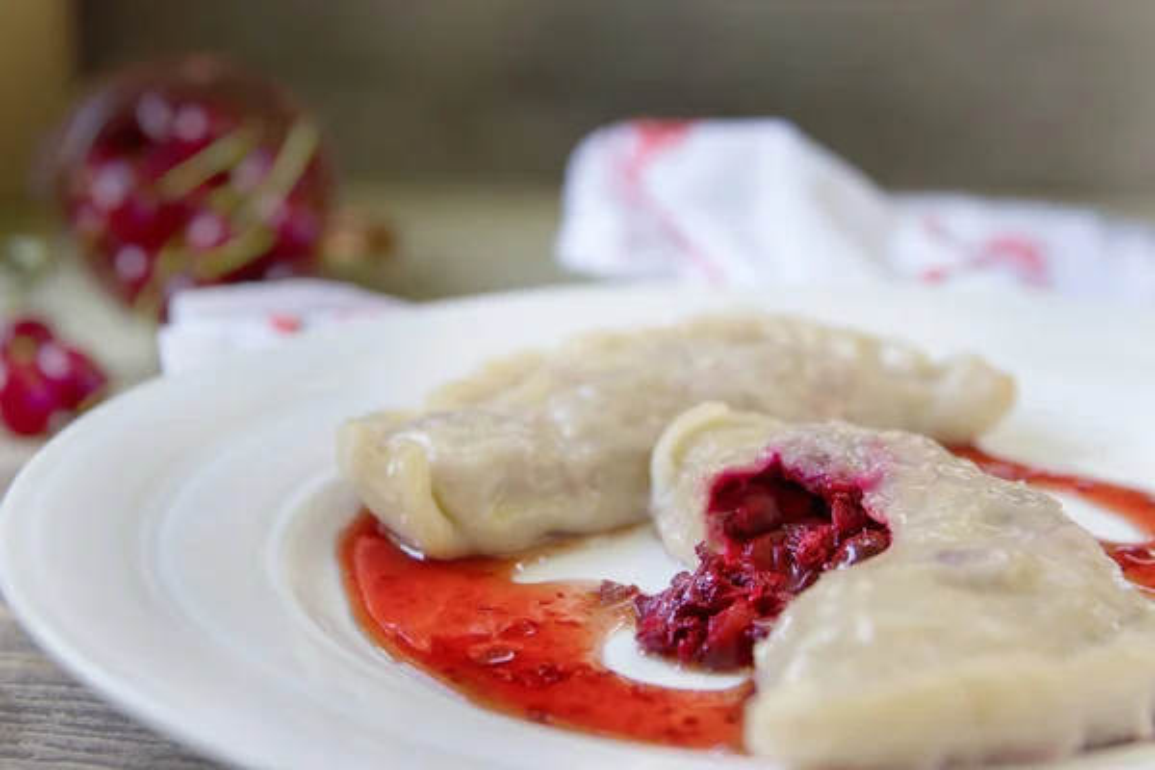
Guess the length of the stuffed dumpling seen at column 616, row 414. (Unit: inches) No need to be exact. ~4 inches
